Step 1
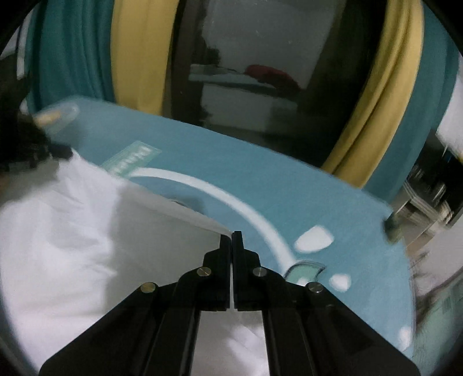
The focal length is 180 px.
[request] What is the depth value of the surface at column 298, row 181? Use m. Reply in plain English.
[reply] It's 0.307 meters away.
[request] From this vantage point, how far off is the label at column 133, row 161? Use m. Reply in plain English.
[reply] 0.275 meters or so.
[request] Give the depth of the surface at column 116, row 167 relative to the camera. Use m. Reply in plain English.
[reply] Its depth is about 0.253 meters.
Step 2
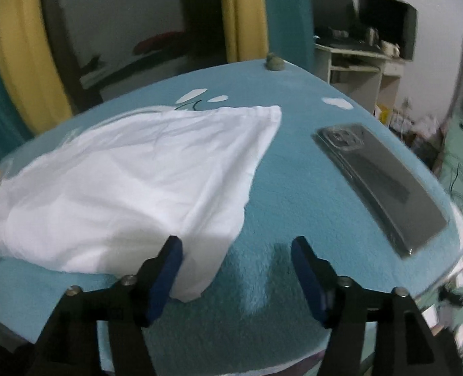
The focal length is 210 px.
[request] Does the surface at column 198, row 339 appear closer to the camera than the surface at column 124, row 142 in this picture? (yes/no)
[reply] Yes
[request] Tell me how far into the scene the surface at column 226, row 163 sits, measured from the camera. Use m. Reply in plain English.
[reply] Estimated at 0.187 meters.
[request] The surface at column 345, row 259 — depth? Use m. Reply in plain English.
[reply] The depth is 0.116 meters.
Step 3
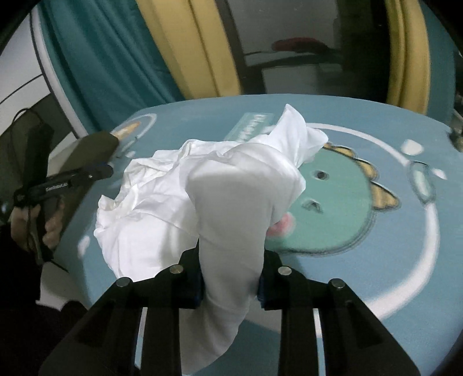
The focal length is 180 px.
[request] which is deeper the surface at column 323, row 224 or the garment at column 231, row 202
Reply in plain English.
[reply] The surface at column 323, row 224, I'd say.
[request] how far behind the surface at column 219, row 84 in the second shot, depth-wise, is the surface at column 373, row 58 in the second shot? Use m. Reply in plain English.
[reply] Roughly 0.404 meters.
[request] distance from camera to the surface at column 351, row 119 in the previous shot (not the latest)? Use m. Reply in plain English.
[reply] Approximately 0.226 meters.
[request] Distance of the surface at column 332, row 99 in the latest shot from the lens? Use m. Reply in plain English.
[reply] Roughly 0.317 meters from the viewpoint.
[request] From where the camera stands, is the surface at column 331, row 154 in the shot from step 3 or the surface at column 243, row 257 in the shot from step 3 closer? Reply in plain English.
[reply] The surface at column 243, row 257 in the shot from step 3 is closer.
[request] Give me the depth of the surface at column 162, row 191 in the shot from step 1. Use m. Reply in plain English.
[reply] Depth: 0.238 meters.
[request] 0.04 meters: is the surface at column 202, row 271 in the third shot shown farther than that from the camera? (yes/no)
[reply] Yes
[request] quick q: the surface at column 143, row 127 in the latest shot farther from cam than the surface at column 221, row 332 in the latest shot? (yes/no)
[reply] Yes
